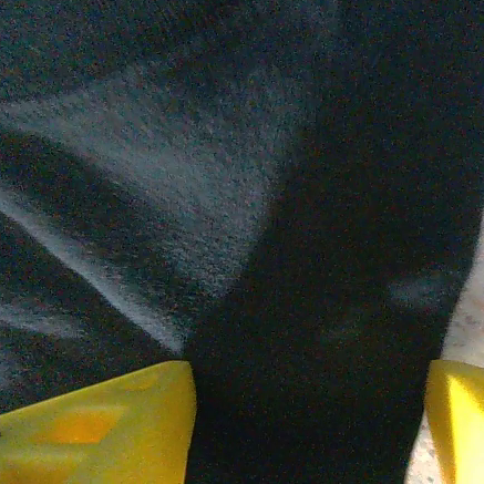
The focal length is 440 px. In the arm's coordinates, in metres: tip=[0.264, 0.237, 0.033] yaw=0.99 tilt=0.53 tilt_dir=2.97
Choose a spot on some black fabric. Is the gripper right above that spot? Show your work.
Black fabric: pixel (219, 160)
Spot straight below the gripper: (324, 362)
Offset right in the picture ≈ -0.026 m
Offset up in the picture ≈ 0.050 m
Picture right, in the arm's axes = (cos(yaw), sin(yaw)) = (cos(0.99), sin(0.99)) = (0.549, 0.836)
Picture up, in the arm's axes = (-sin(yaw), cos(yaw)) = (-0.836, 0.549)
Move = offset right × picture right + offset up × picture up = -0.026 × (0.549, 0.836) + 0.050 × (-0.836, 0.549) = (-0.056, 0.006) m
Target = tip + move = (0.264, 0.237) + (-0.056, 0.006) = (0.208, 0.243) m
Length of the move = √((-0.056)² + 0.006²) = 0.056 m
Lined up (within 0.02 m)? 0.056 ≥ 0.02, so no
